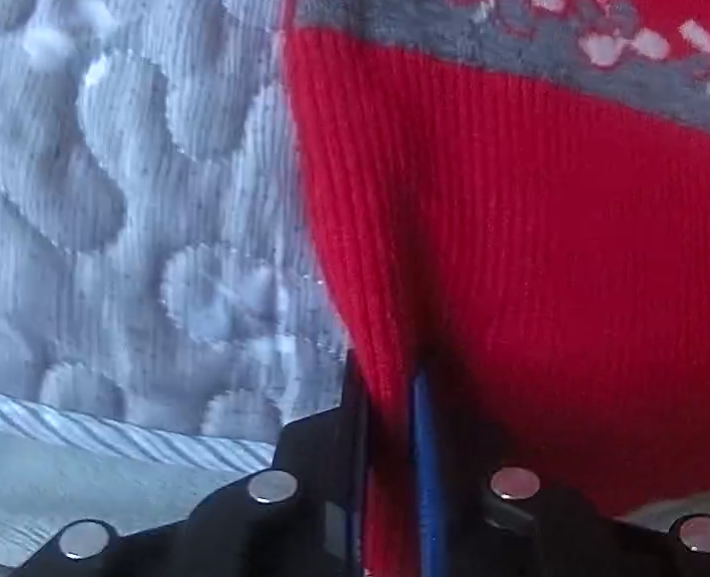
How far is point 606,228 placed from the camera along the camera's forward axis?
149mm

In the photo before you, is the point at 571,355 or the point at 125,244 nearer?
the point at 125,244

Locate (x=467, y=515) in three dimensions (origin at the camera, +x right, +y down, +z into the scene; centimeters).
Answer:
(1.5, 3.1, 7.8)

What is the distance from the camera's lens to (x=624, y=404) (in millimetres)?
156

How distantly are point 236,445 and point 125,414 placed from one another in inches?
1.05

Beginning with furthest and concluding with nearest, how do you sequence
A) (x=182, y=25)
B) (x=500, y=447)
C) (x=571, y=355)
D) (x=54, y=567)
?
(x=571, y=355)
(x=182, y=25)
(x=500, y=447)
(x=54, y=567)

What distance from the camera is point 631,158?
0.502ft

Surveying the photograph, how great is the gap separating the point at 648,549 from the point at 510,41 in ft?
0.42

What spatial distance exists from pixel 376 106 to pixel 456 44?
32 millimetres

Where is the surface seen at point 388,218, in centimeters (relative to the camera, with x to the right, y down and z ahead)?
(0.7, -1.5, 12.8)

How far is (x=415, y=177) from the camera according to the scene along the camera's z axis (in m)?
0.14

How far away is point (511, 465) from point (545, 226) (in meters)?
0.07

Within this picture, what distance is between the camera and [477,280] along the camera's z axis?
14.1 cm

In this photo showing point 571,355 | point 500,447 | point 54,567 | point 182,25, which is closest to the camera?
point 54,567

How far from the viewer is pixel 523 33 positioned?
14.8cm

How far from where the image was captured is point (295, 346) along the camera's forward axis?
0.438ft

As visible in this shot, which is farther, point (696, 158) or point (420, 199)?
point (696, 158)

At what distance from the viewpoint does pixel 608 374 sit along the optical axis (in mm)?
152

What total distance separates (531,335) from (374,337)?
0.155ft

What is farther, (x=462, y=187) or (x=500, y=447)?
(x=462, y=187)

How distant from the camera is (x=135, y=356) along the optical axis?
0.436 ft

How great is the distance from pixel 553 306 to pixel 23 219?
0.414 feet

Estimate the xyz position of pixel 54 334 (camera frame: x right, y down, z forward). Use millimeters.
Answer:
(-68, 12, 128)
